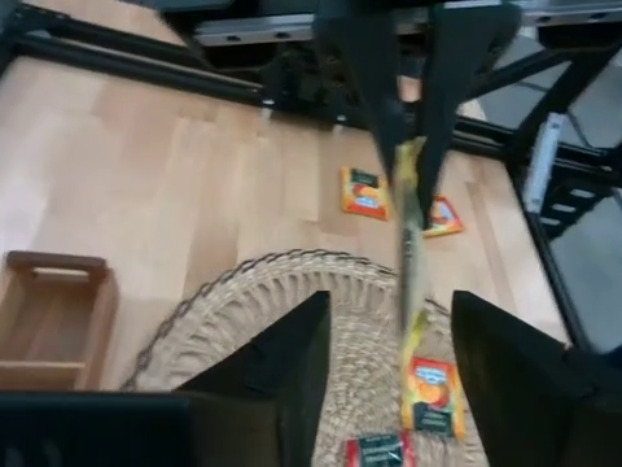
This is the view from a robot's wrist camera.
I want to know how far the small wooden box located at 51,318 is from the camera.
13.8 in
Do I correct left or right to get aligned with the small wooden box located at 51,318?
left
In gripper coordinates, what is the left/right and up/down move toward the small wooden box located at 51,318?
left by 10.0 in / down by 5.0 in
